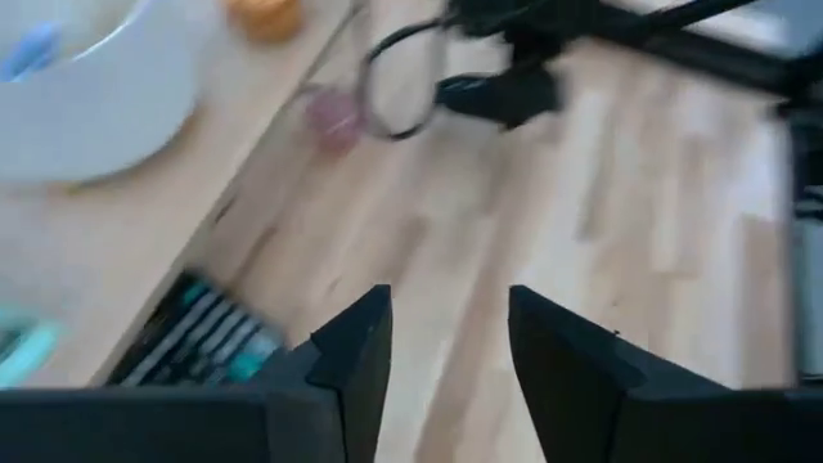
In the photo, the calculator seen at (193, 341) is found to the left of the gripper.
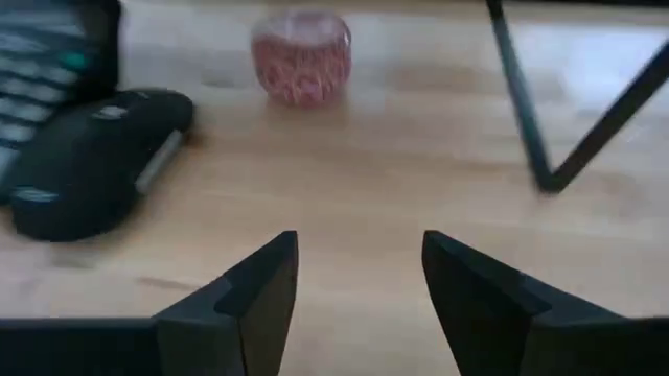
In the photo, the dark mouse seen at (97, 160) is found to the left of the gripper.
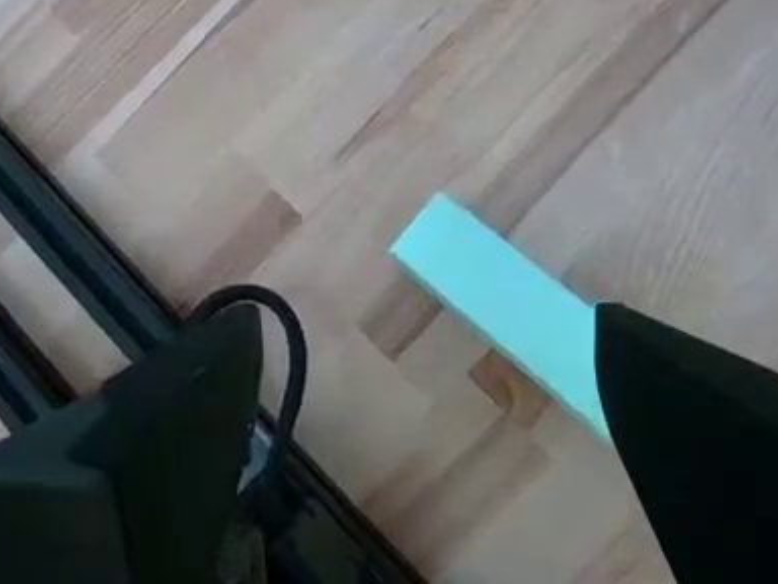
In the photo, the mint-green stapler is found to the right of the gripper.
